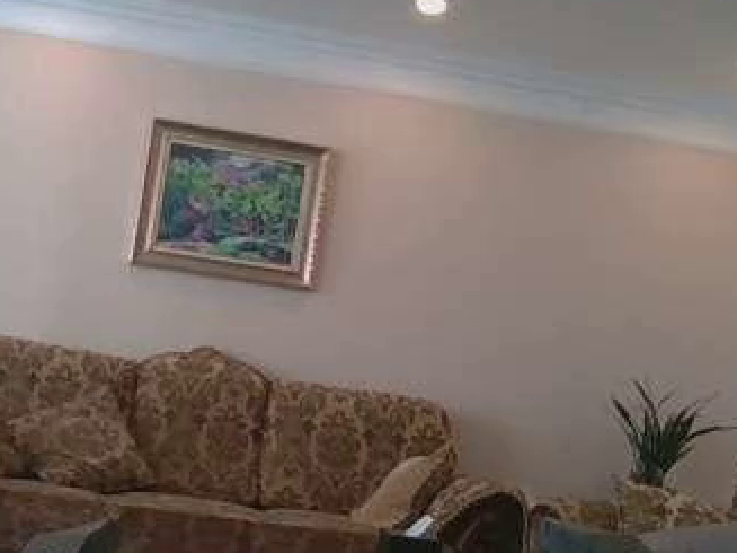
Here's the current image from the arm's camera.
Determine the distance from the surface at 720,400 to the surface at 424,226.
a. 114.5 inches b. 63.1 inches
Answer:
b
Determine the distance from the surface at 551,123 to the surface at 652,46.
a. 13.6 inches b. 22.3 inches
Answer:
b
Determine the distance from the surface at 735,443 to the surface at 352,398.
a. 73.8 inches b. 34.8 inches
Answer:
a
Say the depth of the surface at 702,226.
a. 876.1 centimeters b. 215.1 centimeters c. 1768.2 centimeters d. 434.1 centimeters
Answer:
d
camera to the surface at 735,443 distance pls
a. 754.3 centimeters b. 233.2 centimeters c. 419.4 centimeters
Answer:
c
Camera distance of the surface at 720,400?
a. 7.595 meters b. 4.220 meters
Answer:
b
